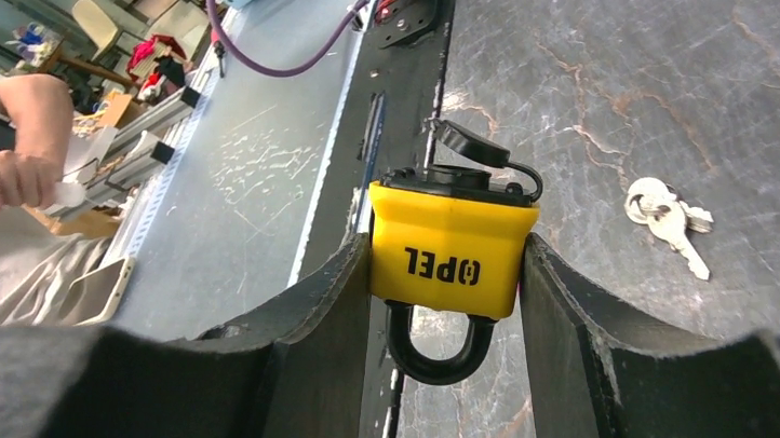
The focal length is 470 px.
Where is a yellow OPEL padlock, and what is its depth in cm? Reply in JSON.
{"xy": [453, 222], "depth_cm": 12.9}
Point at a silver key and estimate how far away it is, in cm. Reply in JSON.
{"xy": [666, 224], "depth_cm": 21.5}
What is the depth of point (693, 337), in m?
0.071
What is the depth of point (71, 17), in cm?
331.5
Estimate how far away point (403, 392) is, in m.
0.261
